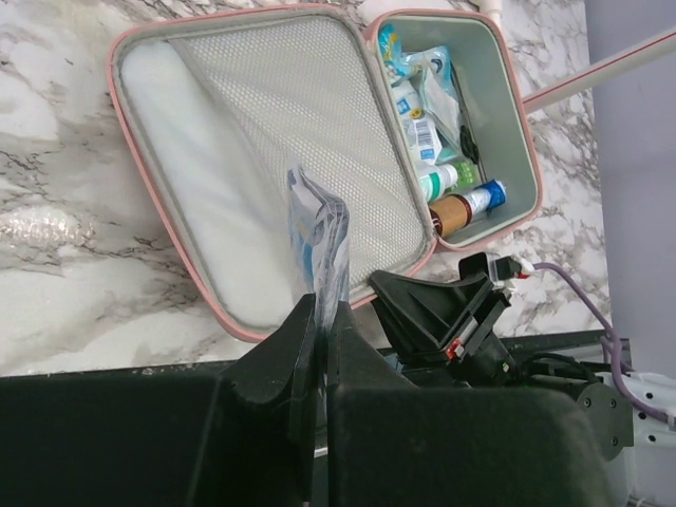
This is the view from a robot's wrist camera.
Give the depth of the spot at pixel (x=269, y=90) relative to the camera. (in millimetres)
335 millimetres
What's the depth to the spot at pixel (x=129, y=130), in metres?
0.278 metres
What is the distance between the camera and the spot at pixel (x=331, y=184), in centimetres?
35.1 centimetres
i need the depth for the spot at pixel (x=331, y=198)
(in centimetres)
16.1 centimetres
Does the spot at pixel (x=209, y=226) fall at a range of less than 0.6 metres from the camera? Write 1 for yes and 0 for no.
1
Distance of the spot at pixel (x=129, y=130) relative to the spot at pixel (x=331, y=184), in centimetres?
15.6 centimetres
